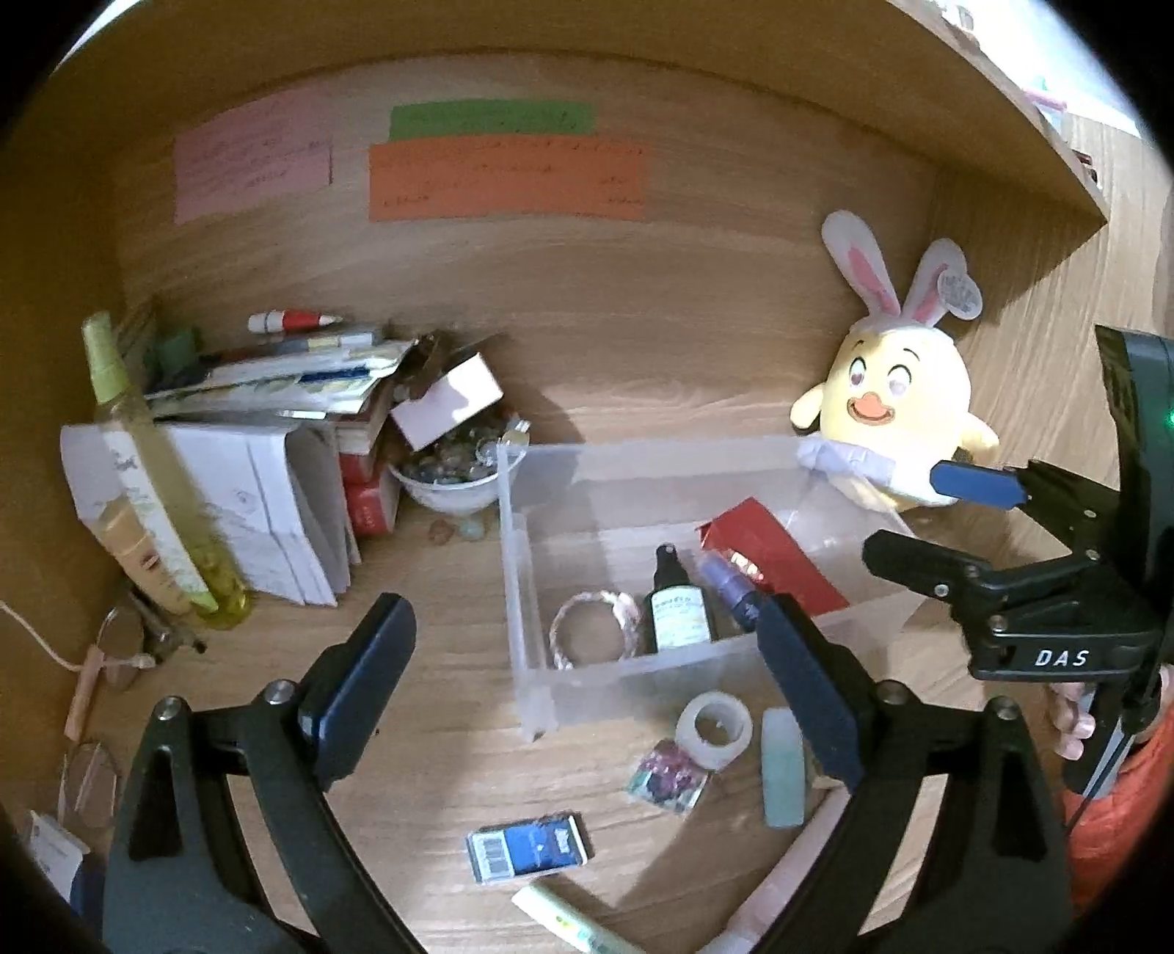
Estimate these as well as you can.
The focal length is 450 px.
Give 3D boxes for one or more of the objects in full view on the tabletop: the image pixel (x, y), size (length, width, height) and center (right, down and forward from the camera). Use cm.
white tape roll: [726, 709]; [3.8, 3.7, 2.4]; [6.4, 13.5, 20.1] cm

